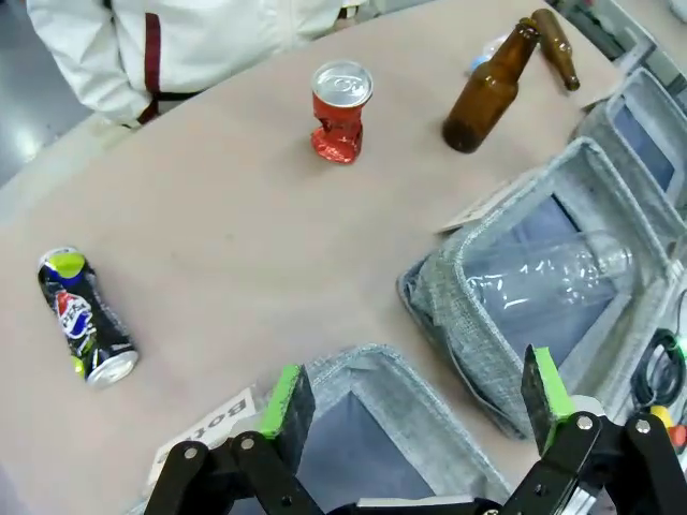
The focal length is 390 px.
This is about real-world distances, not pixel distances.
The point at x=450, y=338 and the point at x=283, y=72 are 38.5 cm apart.
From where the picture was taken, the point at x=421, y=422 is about 33.2 cm away.
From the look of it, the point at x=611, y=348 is 35.9 cm from the camera.
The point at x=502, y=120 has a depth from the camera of 49.0 cm.
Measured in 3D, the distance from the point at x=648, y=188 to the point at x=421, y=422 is 42.4 cm.
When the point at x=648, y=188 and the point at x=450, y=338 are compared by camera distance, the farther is the point at x=648, y=188.
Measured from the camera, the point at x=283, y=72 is 46.4 cm away.
